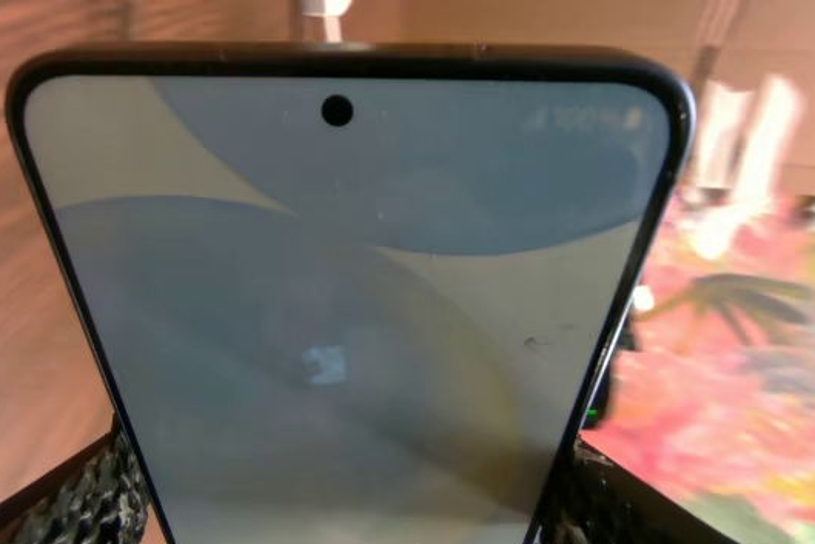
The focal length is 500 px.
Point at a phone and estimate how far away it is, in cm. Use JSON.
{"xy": [348, 221], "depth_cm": 6.3}
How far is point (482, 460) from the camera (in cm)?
8.2
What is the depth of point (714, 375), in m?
1.144
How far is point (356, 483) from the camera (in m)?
0.087
